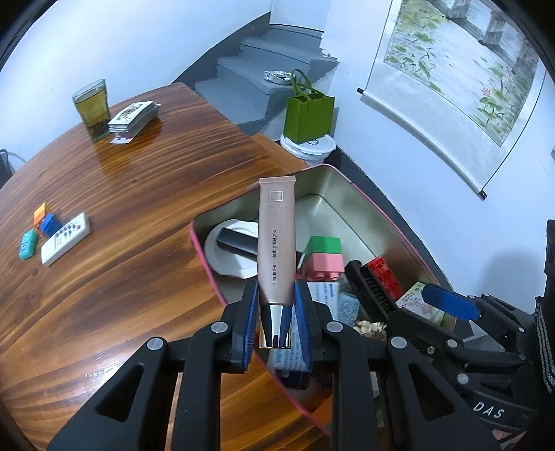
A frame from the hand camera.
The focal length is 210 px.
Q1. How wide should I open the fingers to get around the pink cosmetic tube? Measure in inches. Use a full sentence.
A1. To grasp the pink cosmetic tube, the gripper must open about 0.9 inches.

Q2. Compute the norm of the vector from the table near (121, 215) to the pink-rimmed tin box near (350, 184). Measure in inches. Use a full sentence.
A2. The table and the pink-rimmed tin box sit about 11.7 inches from each other.

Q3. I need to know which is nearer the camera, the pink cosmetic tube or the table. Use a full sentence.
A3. Of the pink cosmetic tube and the table, the camera is closer to the pink cosmetic tube.

